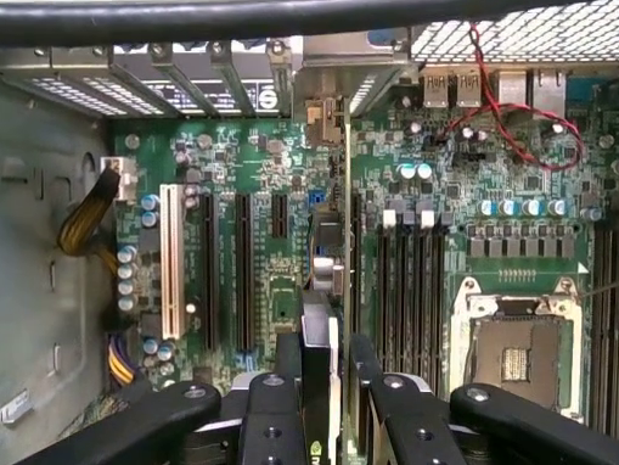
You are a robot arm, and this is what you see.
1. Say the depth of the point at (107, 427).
3.5 inches
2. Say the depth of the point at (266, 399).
4.0 inches
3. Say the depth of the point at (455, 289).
11.0 inches
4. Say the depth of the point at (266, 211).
10.8 inches
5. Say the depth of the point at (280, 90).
8.2 inches
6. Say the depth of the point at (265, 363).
11.0 inches
